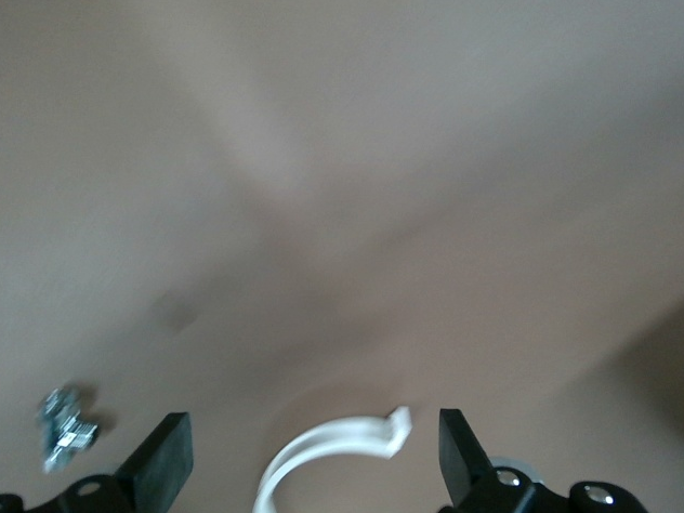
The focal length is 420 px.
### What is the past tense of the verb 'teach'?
Taught

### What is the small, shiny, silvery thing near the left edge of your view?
A small metal hardware piece

### Camera distance of the point at (327, 38)? (in mm) Just the number.
264

### Check whether the distance from the camera to the point at (492, 334) is below 500 millimetres. Answer yes or no.
Yes

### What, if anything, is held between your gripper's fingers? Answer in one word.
Nothing

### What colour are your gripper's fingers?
Black

